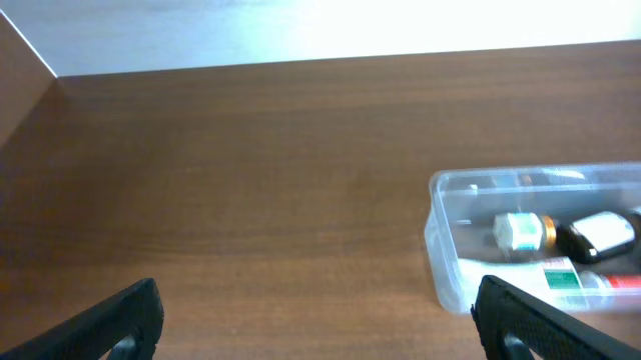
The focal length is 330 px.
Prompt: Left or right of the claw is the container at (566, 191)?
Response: right

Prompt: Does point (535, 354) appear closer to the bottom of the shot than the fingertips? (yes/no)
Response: Yes.

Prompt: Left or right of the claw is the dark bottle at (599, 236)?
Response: right

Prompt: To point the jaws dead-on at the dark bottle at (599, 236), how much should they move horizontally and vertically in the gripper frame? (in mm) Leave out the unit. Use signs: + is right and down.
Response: (309, 141)

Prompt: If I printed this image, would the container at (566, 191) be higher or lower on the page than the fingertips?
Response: Higher.

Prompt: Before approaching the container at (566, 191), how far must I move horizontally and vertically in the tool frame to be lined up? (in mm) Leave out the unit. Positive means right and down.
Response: (276, 99)

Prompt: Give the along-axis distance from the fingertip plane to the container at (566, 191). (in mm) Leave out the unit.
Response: 251

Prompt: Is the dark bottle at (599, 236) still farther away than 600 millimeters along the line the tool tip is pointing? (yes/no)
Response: No.

